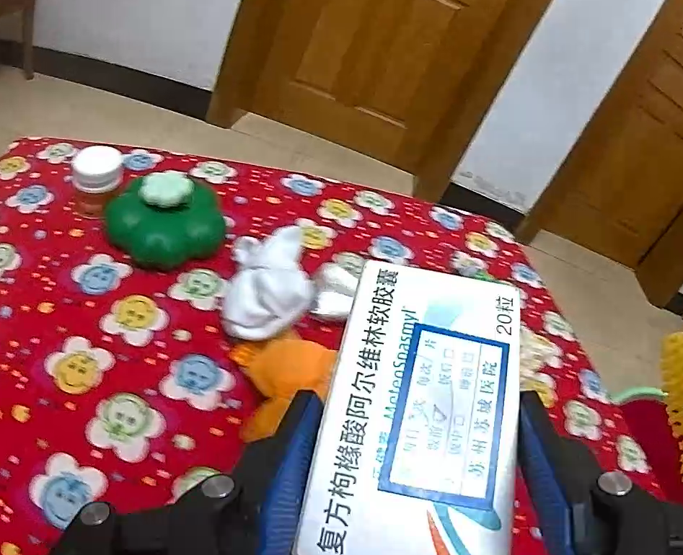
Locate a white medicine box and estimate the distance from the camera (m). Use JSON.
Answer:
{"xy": [428, 423], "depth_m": 0.102}

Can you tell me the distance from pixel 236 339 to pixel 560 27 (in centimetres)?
149.2

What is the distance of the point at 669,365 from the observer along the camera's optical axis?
178mm

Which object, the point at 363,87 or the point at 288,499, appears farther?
the point at 363,87

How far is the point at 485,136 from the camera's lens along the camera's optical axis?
1500 millimetres

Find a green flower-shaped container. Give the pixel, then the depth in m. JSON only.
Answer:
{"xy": [165, 228], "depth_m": 0.290}

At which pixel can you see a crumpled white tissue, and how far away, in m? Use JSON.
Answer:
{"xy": [266, 293], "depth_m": 0.250}

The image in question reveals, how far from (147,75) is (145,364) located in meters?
1.692

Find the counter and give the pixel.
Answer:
(32, 387)

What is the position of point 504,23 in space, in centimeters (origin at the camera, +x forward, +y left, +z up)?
(131.1, -53.7, 91.2)

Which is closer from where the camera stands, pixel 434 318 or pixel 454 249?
pixel 434 318

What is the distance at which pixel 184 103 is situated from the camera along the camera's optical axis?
5.231 ft

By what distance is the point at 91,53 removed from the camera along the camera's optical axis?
1.478m

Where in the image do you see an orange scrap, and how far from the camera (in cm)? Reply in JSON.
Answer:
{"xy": [284, 380], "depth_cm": 21.5}

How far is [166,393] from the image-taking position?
22.8cm

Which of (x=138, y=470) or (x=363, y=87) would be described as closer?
(x=138, y=470)

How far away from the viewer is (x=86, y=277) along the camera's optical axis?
263mm

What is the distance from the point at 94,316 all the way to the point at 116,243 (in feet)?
0.208

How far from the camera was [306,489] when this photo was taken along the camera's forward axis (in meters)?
0.094

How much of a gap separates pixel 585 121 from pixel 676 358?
1533 millimetres

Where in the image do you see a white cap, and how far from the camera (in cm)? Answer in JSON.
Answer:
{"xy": [97, 174], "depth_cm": 28.2}

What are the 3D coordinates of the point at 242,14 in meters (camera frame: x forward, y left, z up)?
(1.329, 0.381, 0.905)

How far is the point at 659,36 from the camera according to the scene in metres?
1.105
